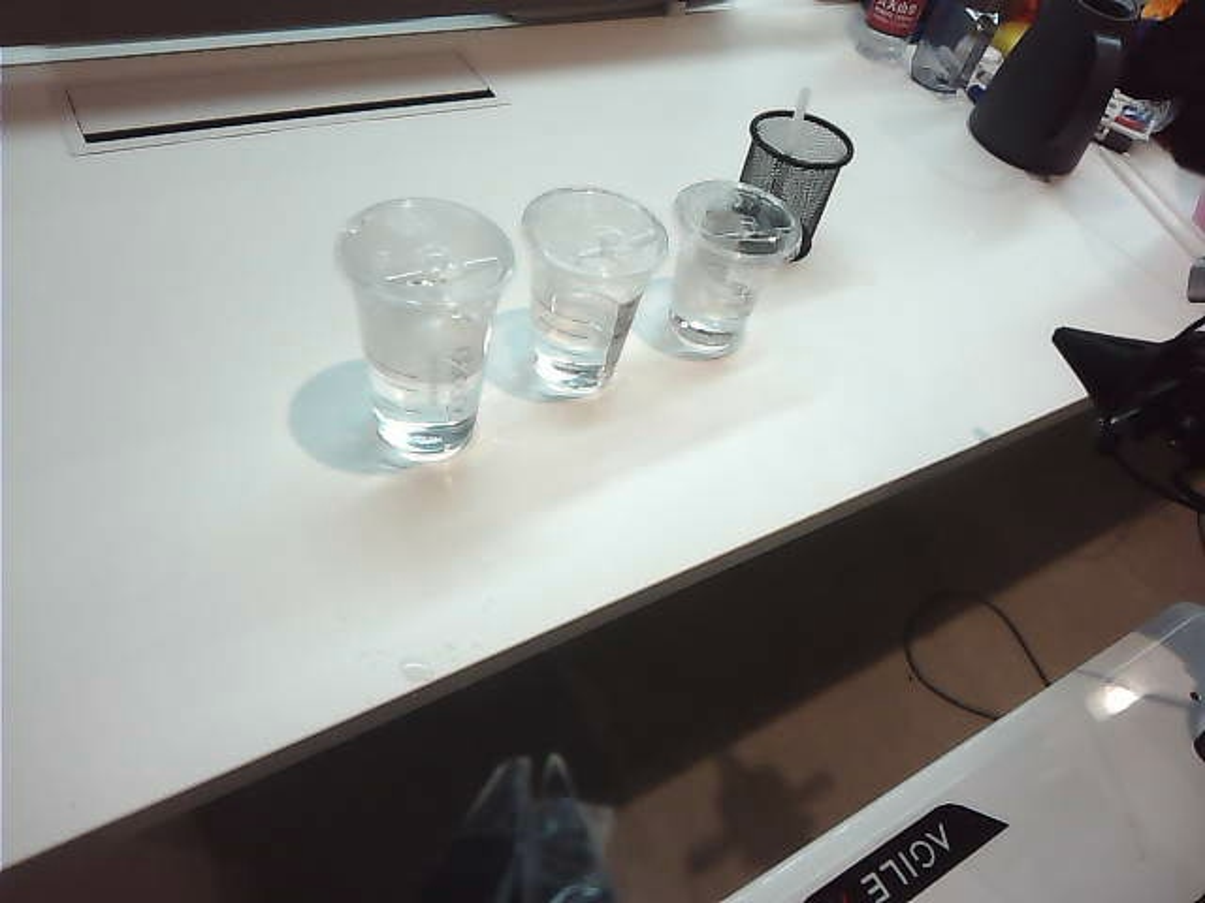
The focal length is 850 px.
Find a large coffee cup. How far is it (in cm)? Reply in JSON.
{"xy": [424, 330], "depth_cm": 47.0}
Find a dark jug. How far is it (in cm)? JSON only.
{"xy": [1045, 85], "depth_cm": 94.4}
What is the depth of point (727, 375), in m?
0.68
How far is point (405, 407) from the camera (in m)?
0.52
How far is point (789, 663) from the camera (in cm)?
128.3
